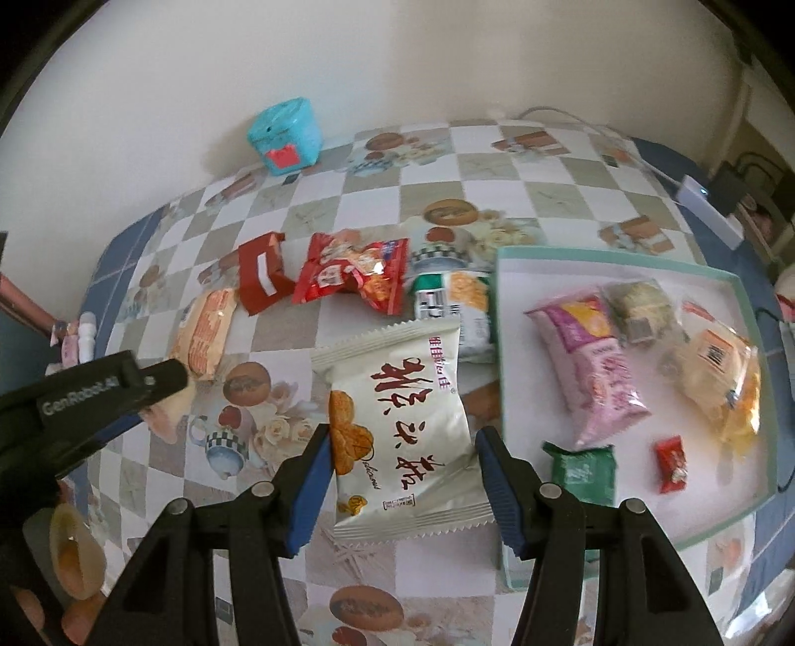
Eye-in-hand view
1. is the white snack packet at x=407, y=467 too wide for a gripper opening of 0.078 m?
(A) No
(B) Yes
A
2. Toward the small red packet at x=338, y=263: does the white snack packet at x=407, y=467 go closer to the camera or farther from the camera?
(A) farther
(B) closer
A
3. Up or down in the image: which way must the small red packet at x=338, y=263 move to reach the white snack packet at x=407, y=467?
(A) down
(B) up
A
